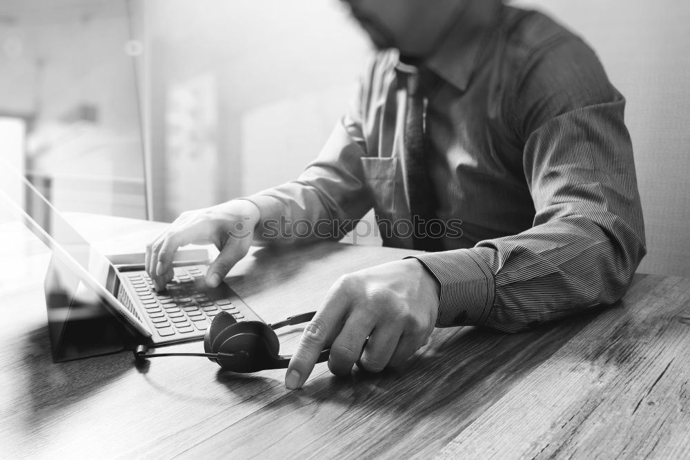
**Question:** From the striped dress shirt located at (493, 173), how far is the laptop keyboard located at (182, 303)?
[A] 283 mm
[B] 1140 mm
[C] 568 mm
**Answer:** C

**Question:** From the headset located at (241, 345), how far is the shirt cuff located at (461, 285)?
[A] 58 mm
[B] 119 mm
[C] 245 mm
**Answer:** C

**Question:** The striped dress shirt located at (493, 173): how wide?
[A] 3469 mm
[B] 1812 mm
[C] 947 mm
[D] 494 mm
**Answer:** D

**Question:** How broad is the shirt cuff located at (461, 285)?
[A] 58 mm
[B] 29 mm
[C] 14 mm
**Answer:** A

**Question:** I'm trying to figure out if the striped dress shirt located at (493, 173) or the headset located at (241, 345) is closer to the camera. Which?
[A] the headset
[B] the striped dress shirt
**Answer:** A

